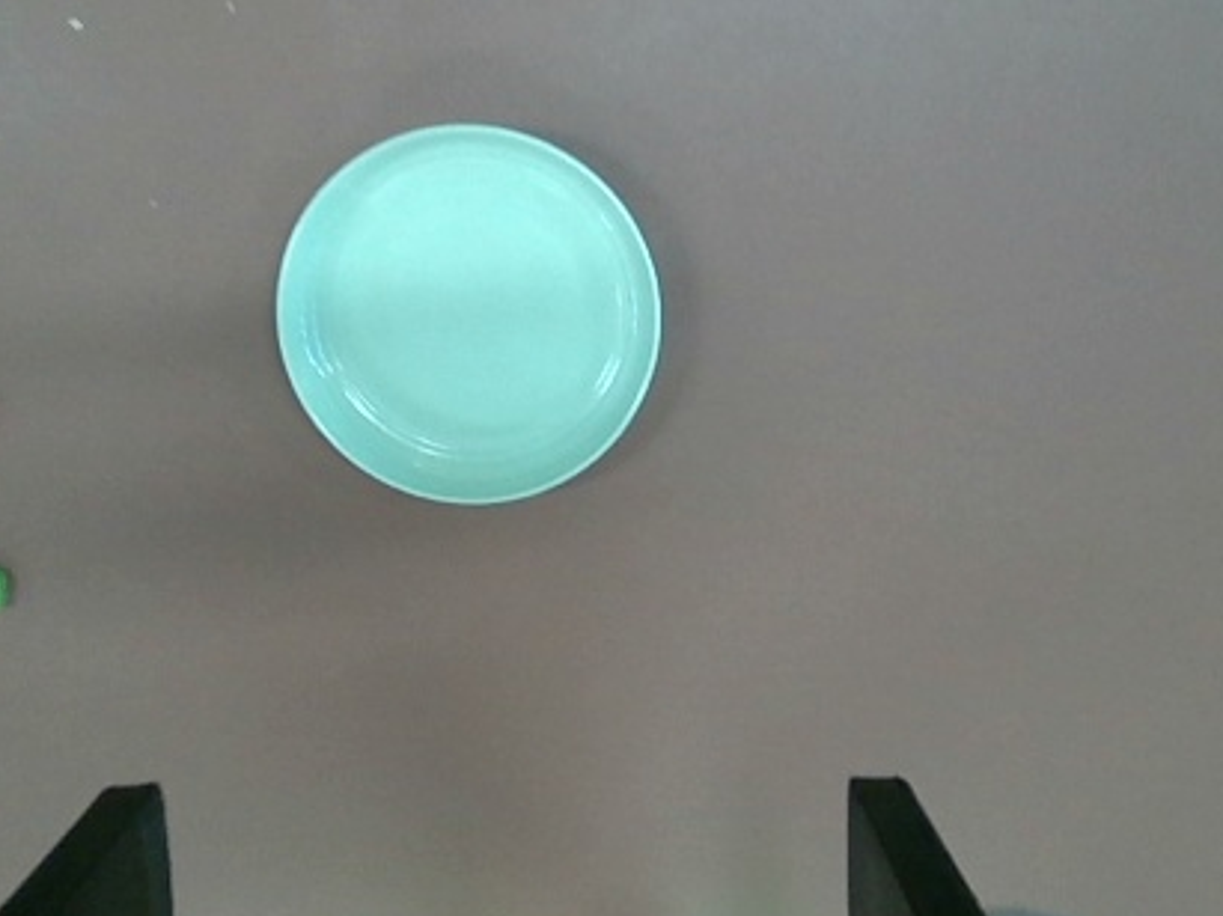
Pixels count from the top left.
Operator: Does a 400mm opening suffice to grasp the mint green plate near [471, 307] across its width? Yes or no?
Robot: yes
